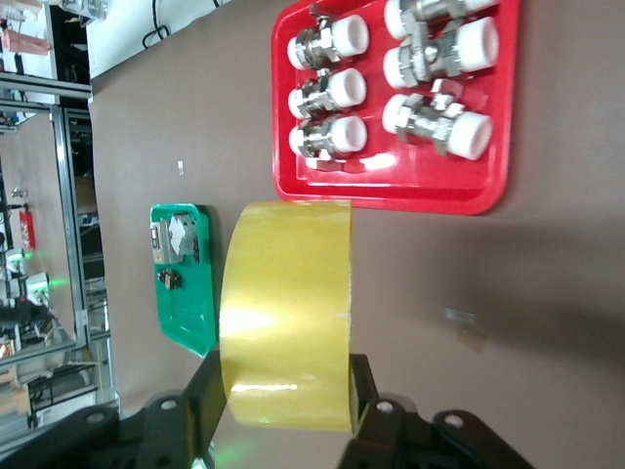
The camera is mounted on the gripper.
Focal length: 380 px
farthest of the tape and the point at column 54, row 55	The point at column 54, row 55.
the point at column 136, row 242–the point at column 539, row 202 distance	108 cm.
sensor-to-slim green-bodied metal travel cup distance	No slim green-bodied metal travel cup in view.
